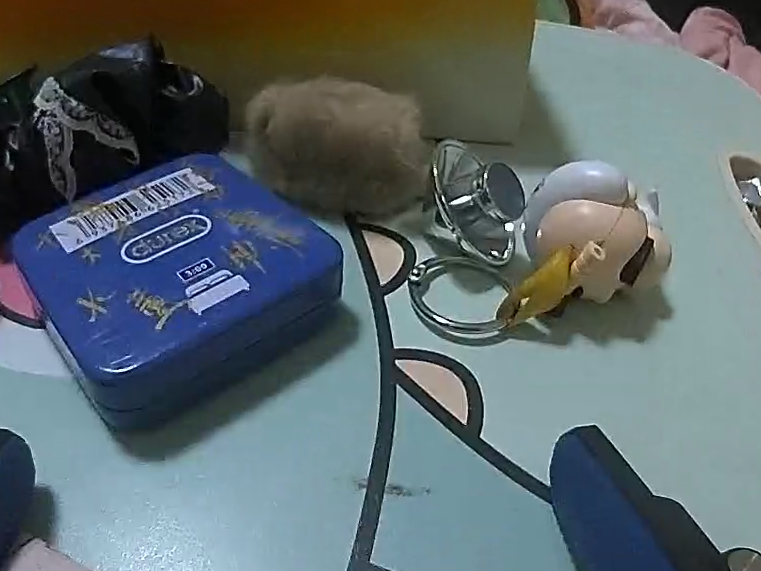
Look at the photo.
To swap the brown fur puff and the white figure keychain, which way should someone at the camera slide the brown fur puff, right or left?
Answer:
Right
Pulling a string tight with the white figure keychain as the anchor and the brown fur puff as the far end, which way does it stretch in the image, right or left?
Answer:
Left
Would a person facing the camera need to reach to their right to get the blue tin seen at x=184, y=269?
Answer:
Yes
